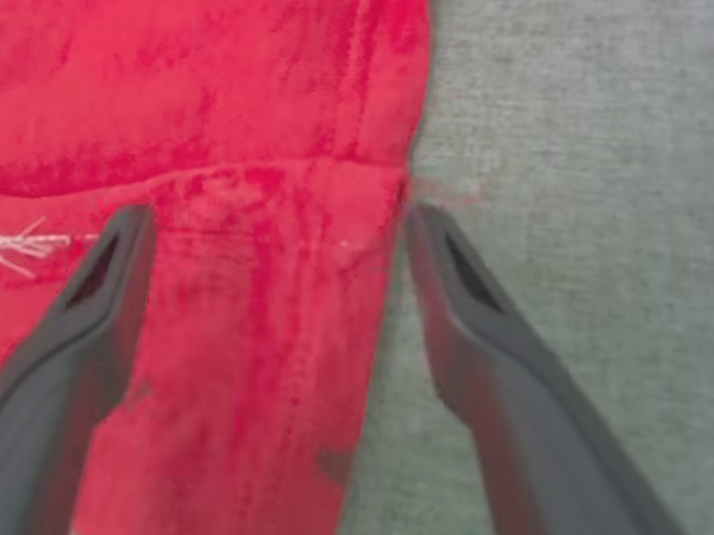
1. What distance separates point <176, 510> from the camera? Use millimeters. Return JSON.
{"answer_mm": 126}
2. How far off is point <671, 7> from point <563, 203>? Use millimeters. Return JSON.
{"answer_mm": 46}
3. Is point <563, 203> at less than 280 mm from the camera? Return JSON.
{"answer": true}
